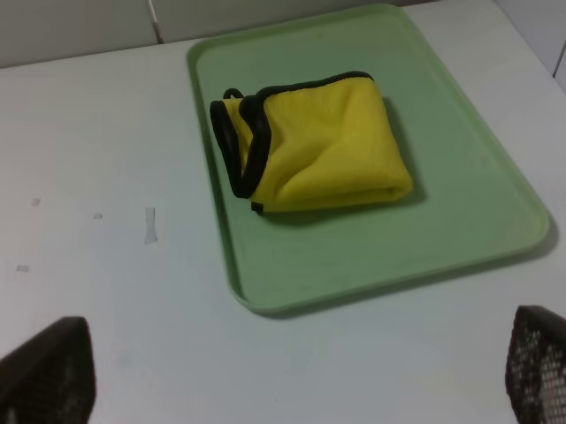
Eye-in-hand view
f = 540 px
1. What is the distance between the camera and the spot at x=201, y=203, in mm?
~495 mm
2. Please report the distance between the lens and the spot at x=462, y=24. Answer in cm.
~65.4 cm
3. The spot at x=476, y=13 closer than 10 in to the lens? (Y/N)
N
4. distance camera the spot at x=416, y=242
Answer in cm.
~45.4 cm
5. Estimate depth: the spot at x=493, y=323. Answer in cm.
~40.6 cm
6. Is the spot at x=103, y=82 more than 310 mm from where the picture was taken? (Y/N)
Y
